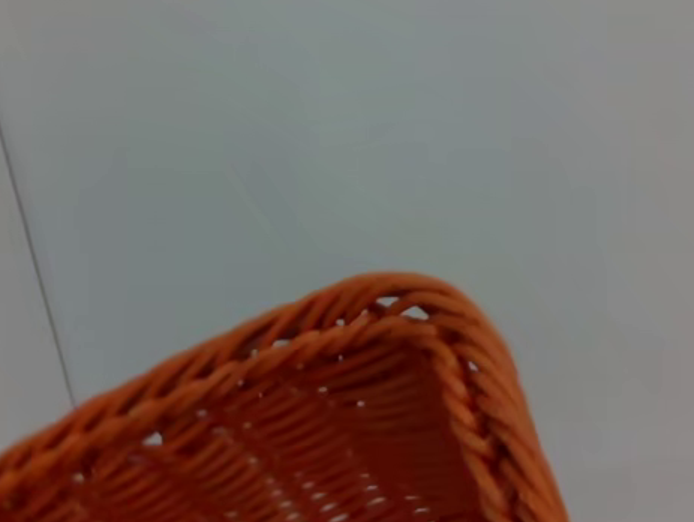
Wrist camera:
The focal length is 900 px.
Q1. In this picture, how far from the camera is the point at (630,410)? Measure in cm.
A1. 42.4 cm.

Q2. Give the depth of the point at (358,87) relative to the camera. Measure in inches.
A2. 16.3 in.

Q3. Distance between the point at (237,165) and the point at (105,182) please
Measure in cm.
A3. 7.8 cm.

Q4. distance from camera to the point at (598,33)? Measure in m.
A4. 0.370 m.

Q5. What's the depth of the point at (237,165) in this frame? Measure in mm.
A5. 451 mm.

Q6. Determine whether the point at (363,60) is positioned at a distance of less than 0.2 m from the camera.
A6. No.

